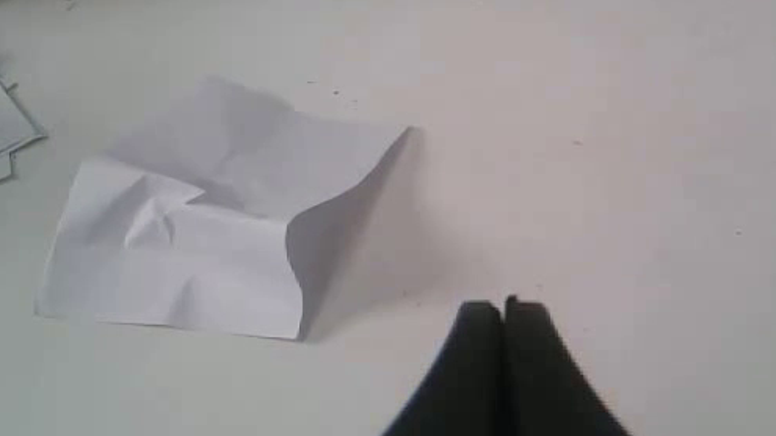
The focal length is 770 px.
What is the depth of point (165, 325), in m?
0.277
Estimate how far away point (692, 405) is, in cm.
24.6
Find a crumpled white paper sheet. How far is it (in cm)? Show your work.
Pixel: (215, 210)
Edges: (73, 181), (342, 250)
Size in pixels = √((342 - 73)² + (250 - 181)²) = 278 px
Real size ≈ 10.9 cm
Distance = focal length · real size / size in pixels = 770 · 10.9 / 278 = 30.2 cm
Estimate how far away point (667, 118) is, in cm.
34.4
